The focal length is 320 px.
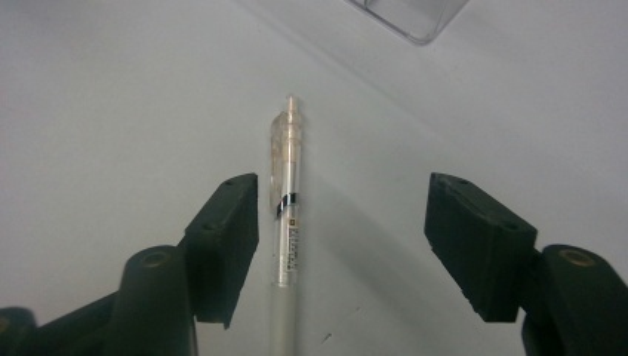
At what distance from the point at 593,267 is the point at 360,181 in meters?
0.11

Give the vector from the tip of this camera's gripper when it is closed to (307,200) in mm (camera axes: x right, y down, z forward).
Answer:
(-12, 5, 52)

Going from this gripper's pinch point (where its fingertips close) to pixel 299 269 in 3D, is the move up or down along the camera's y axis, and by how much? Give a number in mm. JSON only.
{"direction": "down", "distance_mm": 38}

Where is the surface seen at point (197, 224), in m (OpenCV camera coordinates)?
(-0.026, 0.010, 0.071)

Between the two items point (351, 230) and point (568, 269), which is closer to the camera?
point (568, 269)

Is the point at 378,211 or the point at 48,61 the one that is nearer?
the point at 378,211

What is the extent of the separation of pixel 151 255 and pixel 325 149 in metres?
0.12

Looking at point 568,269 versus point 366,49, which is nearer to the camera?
point 568,269

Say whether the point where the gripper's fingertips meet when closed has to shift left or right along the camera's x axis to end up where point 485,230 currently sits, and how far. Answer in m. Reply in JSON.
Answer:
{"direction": "right", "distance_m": 0.030}

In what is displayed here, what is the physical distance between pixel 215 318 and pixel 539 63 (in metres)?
0.20

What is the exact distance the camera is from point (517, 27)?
0.18 metres

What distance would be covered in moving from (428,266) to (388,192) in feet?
0.13

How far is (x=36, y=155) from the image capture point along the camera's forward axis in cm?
18.7

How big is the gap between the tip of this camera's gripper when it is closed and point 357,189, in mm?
53

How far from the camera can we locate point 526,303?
0.07 metres

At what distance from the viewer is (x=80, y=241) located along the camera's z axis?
0.17m

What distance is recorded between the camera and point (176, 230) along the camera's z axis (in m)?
0.17

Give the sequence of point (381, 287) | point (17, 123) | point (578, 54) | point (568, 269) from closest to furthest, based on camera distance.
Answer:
1. point (568, 269)
2. point (381, 287)
3. point (578, 54)
4. point (17, 123)

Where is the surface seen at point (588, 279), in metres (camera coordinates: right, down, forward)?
(0.050, 0.019, 0.059)

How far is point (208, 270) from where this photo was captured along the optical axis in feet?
0.22

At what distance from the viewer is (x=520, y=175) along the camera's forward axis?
6.22 inches

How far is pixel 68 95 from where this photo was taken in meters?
0.20

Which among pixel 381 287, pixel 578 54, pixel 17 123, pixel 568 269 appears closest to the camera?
pixel 568 269

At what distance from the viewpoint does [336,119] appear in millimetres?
175

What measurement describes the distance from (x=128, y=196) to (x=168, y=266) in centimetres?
13.2

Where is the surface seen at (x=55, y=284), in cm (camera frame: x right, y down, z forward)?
(-13.3, 5.5, 16.5)

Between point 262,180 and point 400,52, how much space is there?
105mm
